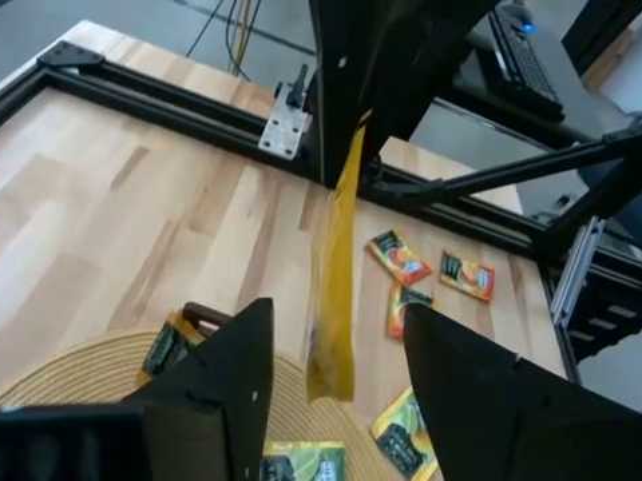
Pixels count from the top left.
Of point (361,433) and point (187,67), the camera is closer to point (361,433).
The range from the camera to point (567,68) is 105.6 cm.
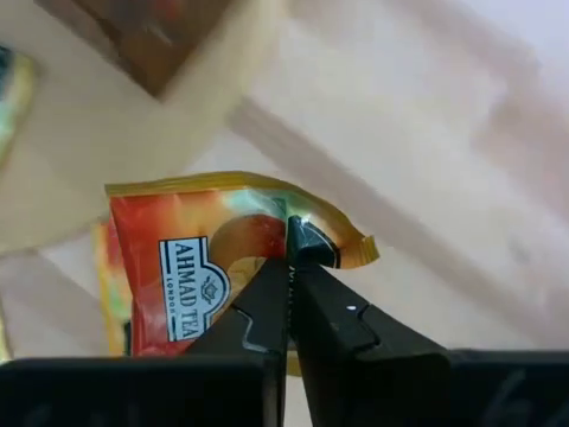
Of point (257,332) and point (240,84), the camera is closer to point (257,332).
The range from the camera to point (2,159) is 19.0 cm.
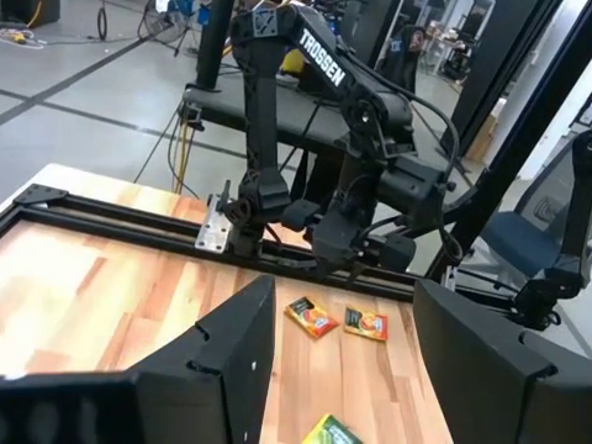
Of point (123,136) and point (45,220), the camera is closer to point (45,220).
The range from the camera to point (406,364) is 63.3 cm.
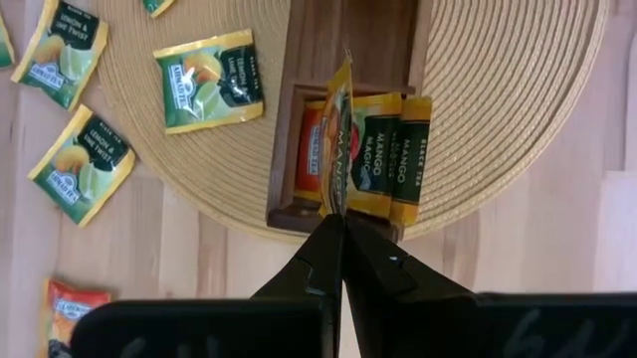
Of point (135,70) and point (508,59), the camera is closer to point (508,59).
The range from the camera to point (626,278) is 20.8 cm.
